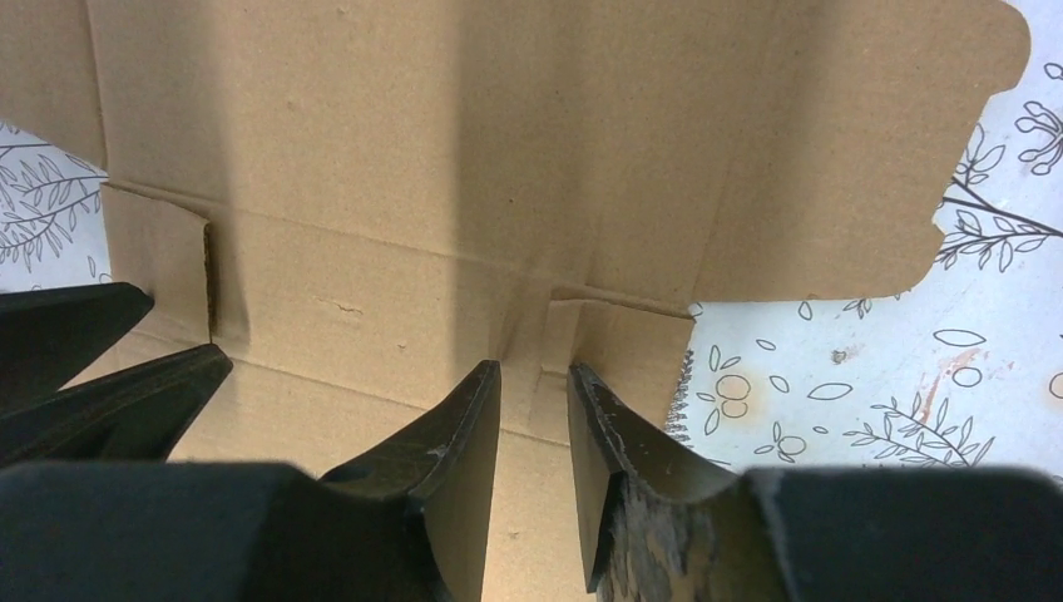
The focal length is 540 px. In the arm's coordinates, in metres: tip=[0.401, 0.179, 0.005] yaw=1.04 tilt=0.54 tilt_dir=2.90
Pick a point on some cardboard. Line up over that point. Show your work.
Cardboard: at (485, 176)
Where the gripper would land: (536, 368)
Offset right in the picture ≈ -0.013 m
Offset up in the picture ≈ 0.053 m
Picture right, in the arm's axes = (cos(yaw), sin(yaw)) = (cos(1.04), sin(1.04)) = (0.506, 0.862)
Picture up, in the arm's axes = (-sin(yaw), cos(yaw)) = (-0.862, 0.506)
Move = offset right × picture right + offset up × picture up = -0.013 × (0.506, 0.862) + 0.053 × (-0.862, 0.506) = (-0.052, 0.016) m
New position = tip + move = (0.401, 0.179) + (-0.052, 0.016) = (0.349, 0.195) m
Distance to move = √((-0.052)² + 0.016²) = 0.054 m
Lined up to begin with (within 0.02 m)? 0.054 ≥ 0.02, so no
